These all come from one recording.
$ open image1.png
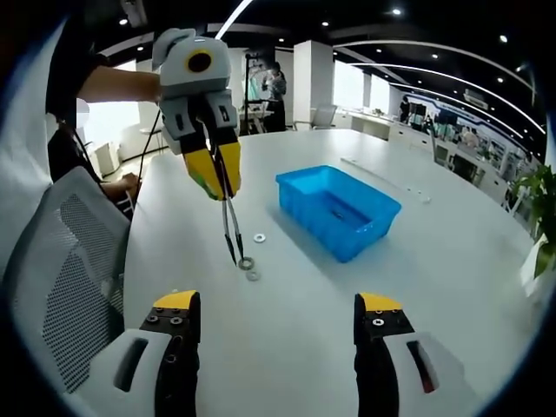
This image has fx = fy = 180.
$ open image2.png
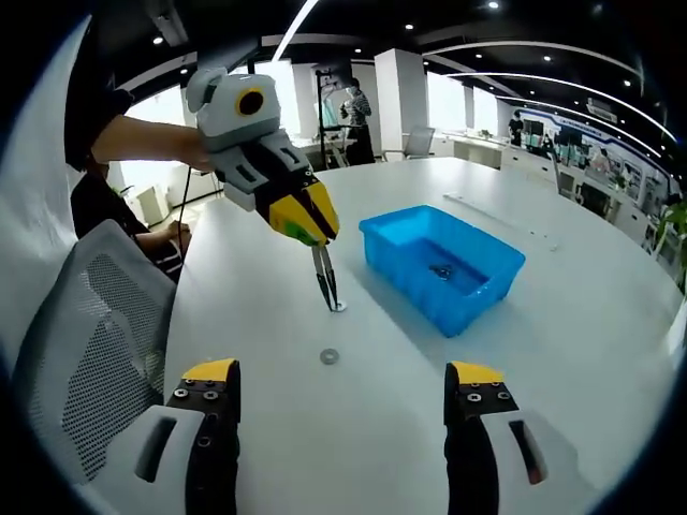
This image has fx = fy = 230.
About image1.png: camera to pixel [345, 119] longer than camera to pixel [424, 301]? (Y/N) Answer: Y
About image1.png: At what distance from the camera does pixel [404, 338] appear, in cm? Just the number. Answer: 6.9
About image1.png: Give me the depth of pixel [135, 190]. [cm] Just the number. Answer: 71.2
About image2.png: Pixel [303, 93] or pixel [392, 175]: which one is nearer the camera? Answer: pixel [392, 175]
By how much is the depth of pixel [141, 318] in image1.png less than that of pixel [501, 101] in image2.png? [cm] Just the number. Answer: 371.1
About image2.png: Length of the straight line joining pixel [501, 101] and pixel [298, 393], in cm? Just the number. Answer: 723.2
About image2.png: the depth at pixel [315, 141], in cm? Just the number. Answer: 227.0
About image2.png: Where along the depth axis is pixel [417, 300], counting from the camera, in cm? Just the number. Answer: 21.3
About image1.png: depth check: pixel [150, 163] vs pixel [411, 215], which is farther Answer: pixel [150, 163]
